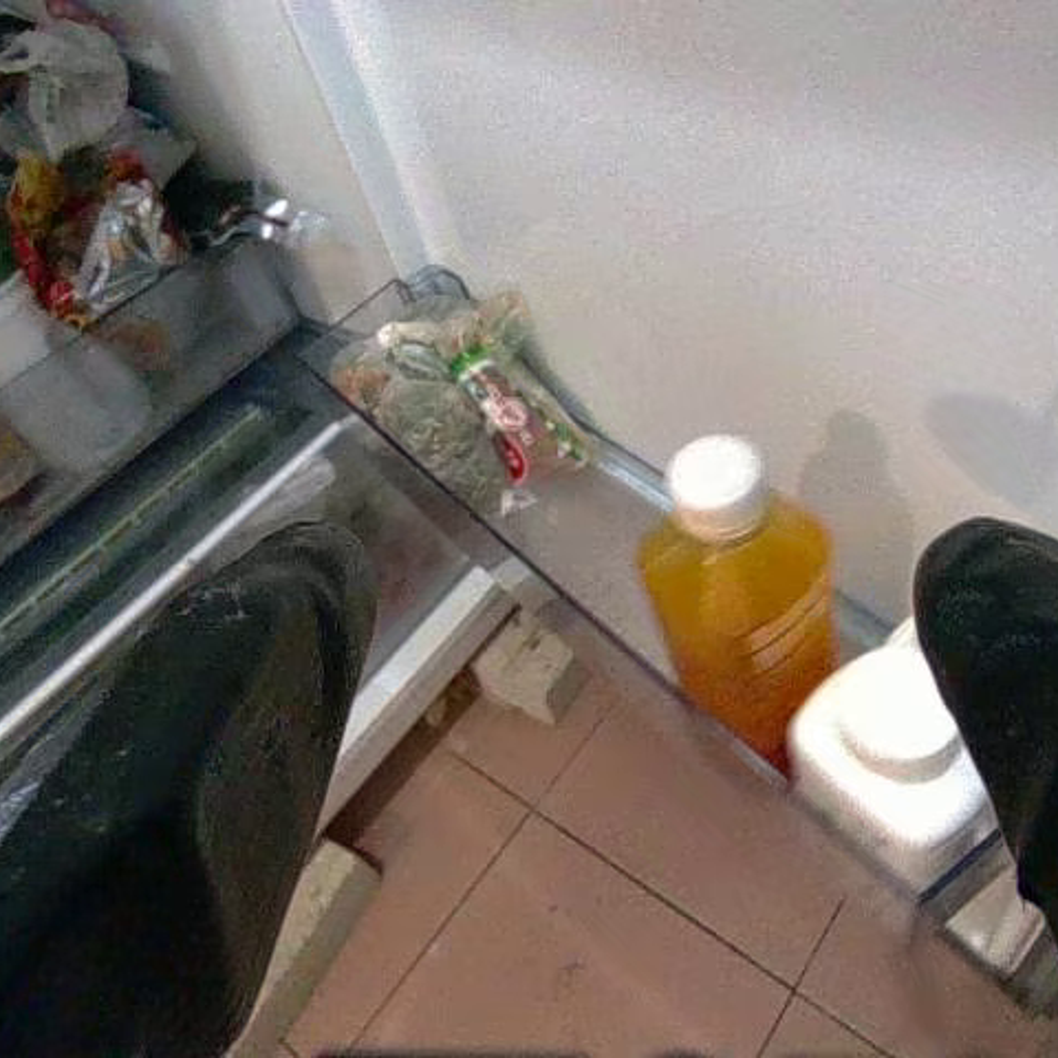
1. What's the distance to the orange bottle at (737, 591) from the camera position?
29.6 centimeters
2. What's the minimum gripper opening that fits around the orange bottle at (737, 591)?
6.3 centimeters
